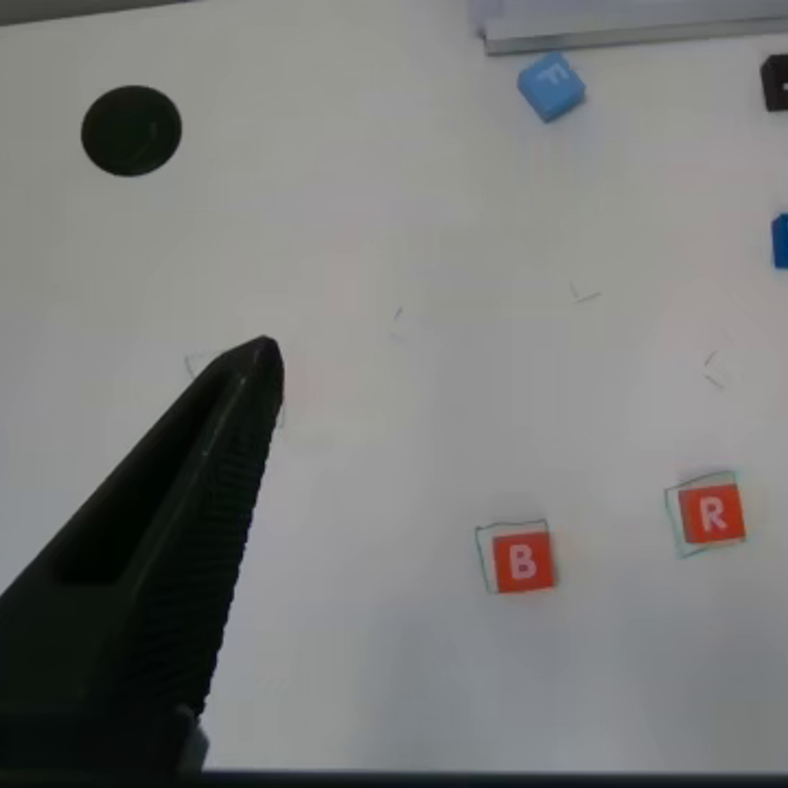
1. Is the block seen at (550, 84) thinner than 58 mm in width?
yes
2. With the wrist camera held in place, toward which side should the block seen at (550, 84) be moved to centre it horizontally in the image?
left
